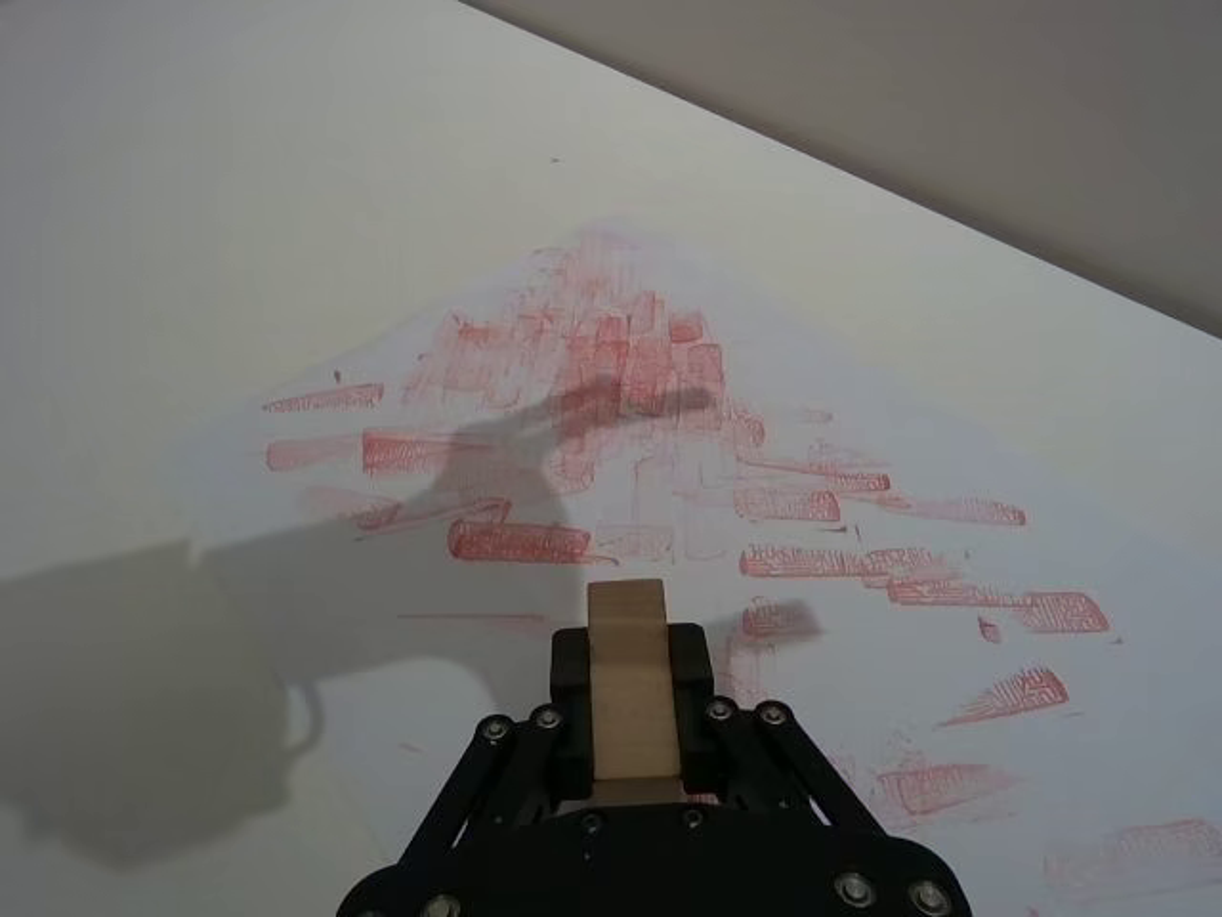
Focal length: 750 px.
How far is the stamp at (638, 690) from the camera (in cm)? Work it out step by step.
Real size: about 1.7 cm
Opposite edges: (591, 693), (673, 689)
Apparent size = sqrt((673 - 591)^2 + (693 - 689)^2) = 82 px
Depth = focal length * real size / apparent size = 750 * 1.7 / 82 = 15.5 cm
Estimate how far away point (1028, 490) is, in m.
0.229
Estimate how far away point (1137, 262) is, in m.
0.288
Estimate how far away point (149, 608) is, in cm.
21.0
